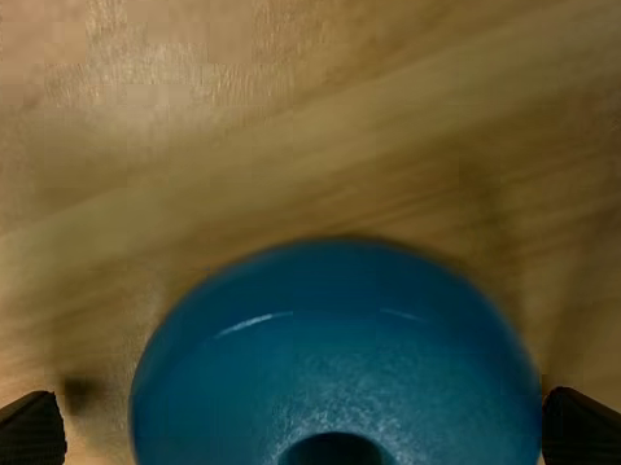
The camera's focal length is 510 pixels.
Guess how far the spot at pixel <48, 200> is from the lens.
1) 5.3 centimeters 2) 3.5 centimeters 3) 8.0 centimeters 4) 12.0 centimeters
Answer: 3
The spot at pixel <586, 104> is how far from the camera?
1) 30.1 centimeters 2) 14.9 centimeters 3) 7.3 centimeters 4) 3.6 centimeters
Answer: 3
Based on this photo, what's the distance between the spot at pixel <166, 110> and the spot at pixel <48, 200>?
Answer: 2.5 centimeters
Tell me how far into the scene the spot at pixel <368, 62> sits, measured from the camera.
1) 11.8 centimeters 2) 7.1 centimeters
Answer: 2
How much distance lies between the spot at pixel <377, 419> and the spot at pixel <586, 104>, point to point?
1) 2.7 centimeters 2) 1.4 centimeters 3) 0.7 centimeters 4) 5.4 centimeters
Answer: 4
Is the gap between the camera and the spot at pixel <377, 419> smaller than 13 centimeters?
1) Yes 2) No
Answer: 1
